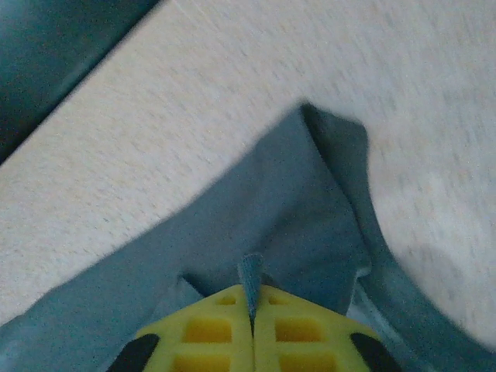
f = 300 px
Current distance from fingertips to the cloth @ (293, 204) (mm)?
128 mm.
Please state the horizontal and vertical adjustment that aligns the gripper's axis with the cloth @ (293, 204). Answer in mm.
Right by 29 mm, down by 33 mm.
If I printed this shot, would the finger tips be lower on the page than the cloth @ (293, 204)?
Yes.
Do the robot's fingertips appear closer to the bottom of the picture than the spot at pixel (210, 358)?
No.
